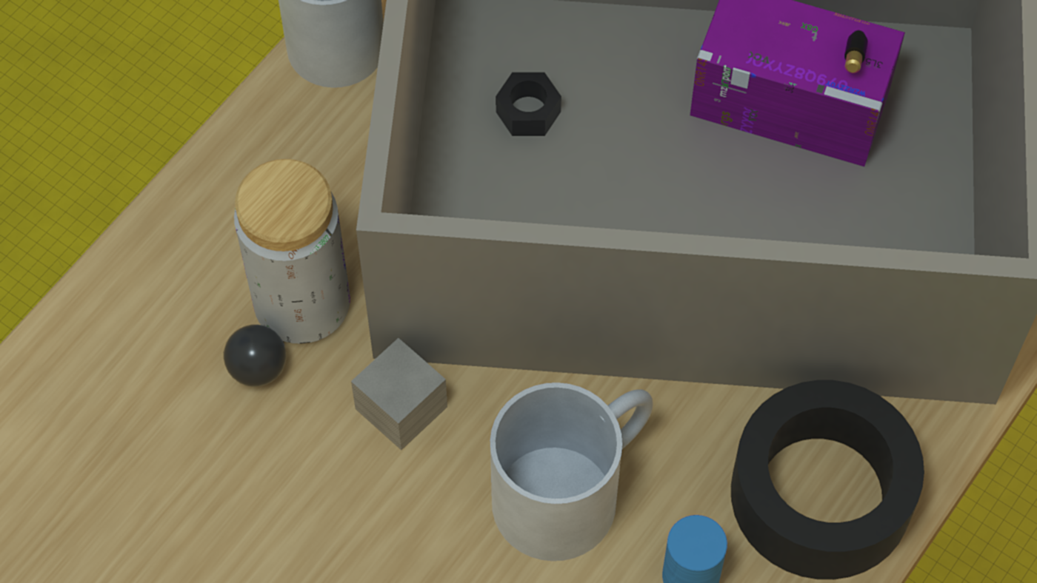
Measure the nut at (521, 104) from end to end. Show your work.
Real size ≈ 4.4 cm
Endpoints: (495, 104), (561, 104)
Size in the image = 561 − 495 = 66 px
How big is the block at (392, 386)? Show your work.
Real size ≈ 5.5 cm
Endpoints: (370, 364), (429, 423)
Size in the image = √((429 − 370)² + (423 − 364)²) = 83 px
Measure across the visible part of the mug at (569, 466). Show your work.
Real size ≈ 8.1 cm
Endpoints: (490, 439), (617, 483)
Size in the image = √((617 − 490)² + (483 − 439)²) = 134 px
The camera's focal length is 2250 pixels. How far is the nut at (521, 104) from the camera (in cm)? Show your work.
Depth = focal length × real size / size in the image = 2250 × 4.4 / 66 = 150.0 cm
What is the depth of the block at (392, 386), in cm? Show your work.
Depth = focal length × real size / size in the image = 2250 × 5.5 / 83 = 149.1 cm
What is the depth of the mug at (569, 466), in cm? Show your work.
Depth = focal length × real size / size in the image = 2250 × 8.1 / 134 = 136.0 cm
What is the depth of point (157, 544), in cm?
139.1
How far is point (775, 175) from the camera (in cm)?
151.0
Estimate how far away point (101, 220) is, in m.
2.566
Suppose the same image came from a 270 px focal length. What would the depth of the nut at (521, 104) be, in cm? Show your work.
Depth = focal length × real size / size in the image = 270 × 4.4 / 66 = 18.0 cm
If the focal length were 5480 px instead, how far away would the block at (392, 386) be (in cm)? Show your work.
Depth = focal length × real size / size in the image = 5480 × 5.5 / 83 = 363.1 cm
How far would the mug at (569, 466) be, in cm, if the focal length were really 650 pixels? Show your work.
Depth = focal length × real size / size in the image = 650 × 8.1 / 134 = 39.3 cm
